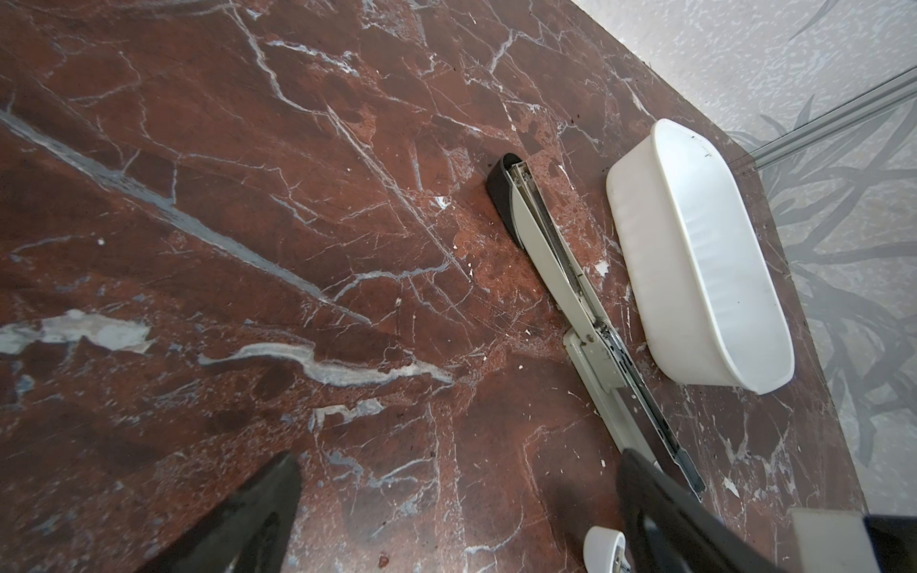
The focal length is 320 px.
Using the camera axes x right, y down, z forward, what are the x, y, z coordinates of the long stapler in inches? (4.2, 1.9, 9.6)
